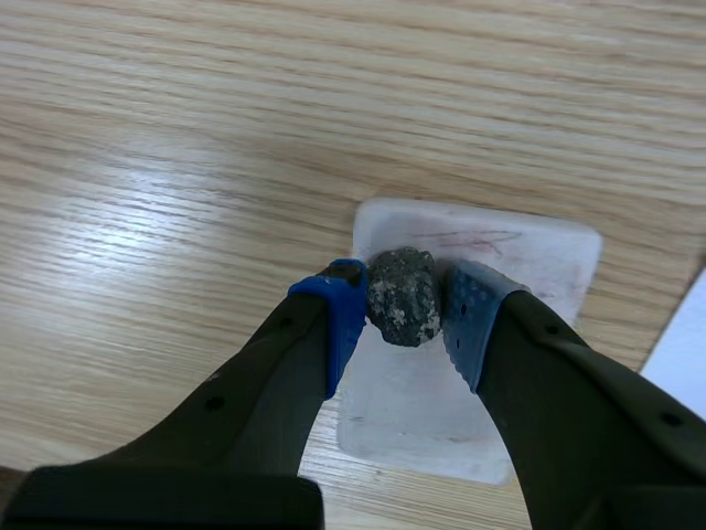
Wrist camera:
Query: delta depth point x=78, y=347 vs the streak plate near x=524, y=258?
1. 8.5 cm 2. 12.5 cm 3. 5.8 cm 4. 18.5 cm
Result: 3
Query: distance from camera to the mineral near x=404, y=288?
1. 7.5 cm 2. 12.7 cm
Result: 2
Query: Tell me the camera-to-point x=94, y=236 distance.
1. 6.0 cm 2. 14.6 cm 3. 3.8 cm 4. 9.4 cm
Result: 2
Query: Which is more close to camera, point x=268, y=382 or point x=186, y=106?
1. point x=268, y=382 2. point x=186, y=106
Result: 1
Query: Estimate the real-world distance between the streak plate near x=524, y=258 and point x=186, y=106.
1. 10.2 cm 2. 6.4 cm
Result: 1
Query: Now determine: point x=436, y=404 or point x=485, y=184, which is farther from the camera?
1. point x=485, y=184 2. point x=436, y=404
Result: 2
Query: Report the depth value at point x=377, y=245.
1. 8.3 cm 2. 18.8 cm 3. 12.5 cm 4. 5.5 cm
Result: 3
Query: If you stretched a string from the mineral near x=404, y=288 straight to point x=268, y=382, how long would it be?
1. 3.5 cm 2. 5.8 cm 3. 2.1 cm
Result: 2
